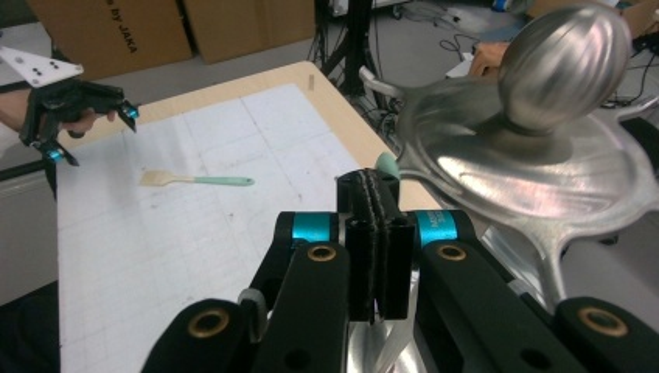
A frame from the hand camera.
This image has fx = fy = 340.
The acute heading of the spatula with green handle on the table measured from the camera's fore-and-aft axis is 89 degrees.
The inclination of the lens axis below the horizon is 51 degrees.
